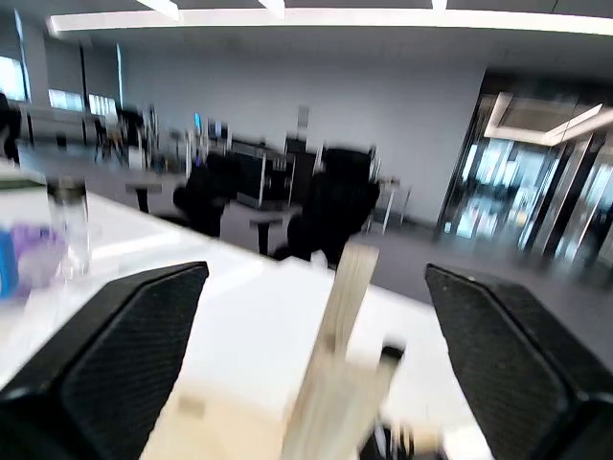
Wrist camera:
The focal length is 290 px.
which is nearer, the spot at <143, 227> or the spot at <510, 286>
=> the spot at <510, 286>
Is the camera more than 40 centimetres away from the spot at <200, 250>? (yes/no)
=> yes
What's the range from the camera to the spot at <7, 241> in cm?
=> ~35.5 centimetres
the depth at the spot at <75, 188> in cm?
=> ~57.1 centimetres
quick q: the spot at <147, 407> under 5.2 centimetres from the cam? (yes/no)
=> no
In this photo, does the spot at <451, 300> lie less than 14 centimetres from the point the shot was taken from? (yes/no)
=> yes
